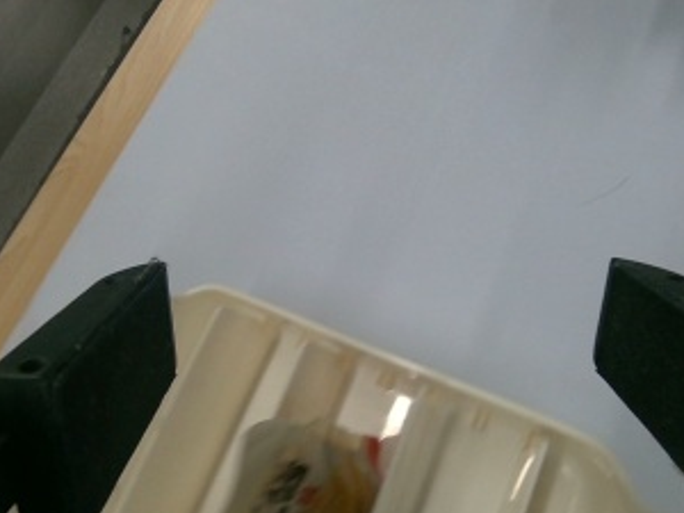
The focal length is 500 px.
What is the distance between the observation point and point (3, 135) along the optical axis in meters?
1.349

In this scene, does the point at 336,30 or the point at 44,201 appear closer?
the point at 336,30

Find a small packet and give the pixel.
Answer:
(304, 484)

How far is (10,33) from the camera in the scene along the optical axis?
1.497 m

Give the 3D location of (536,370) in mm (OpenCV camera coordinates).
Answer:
(100, 58, 254)

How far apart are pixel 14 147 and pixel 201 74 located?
1221 millimetres

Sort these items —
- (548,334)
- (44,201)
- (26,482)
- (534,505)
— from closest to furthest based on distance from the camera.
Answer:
1. (26,482)
2. (534,505)
3. (548,334)
4. (44,201)

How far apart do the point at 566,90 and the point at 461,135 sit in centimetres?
6.8

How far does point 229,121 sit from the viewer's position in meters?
0.369

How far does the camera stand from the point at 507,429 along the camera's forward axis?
9.63 inches

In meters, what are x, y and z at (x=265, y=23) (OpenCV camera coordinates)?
(-0.061, -0.187, 0.395)

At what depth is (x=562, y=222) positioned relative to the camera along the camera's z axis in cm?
27.7

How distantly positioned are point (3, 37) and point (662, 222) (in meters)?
1.854

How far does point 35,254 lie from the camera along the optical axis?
40.0 cm

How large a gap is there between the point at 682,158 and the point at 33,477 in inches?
12.50

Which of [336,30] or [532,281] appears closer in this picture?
[532,281]

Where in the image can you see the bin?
[386, 365]

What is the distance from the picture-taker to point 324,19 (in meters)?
0.378

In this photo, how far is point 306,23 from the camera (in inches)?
15.05
